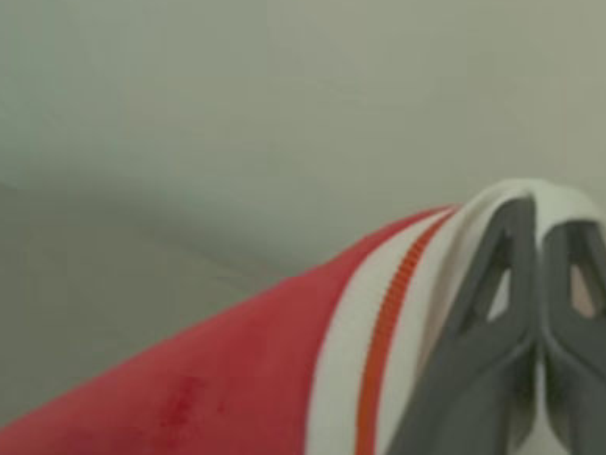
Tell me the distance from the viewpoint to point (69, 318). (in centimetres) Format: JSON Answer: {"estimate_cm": 53.0}
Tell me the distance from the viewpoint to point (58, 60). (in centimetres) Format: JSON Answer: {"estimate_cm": 71.1}
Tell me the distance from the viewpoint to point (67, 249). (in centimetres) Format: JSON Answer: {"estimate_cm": 58.9}
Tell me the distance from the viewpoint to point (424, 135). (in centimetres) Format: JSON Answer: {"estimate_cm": 55.6}
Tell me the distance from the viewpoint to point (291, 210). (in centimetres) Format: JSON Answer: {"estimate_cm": 66.2}
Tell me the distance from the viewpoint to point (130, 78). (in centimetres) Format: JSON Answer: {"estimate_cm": 67.9}
